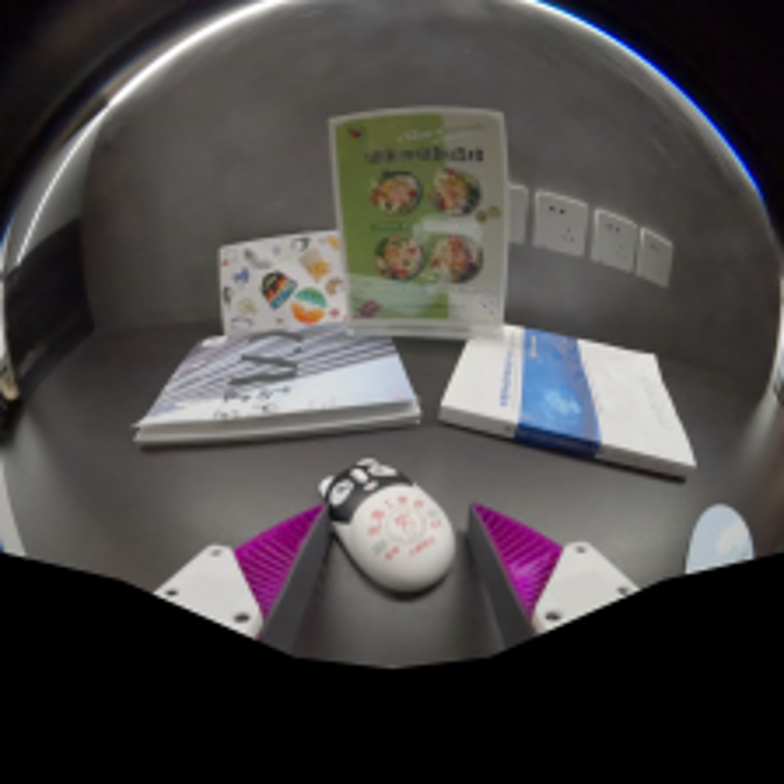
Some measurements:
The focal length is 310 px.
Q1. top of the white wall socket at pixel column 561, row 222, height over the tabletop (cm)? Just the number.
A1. 23.2

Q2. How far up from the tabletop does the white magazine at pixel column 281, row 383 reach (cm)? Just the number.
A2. 2.4

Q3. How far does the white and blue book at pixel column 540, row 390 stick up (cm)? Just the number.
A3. 3.2

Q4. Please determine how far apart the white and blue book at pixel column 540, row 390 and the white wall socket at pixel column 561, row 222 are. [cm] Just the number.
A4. 27.6

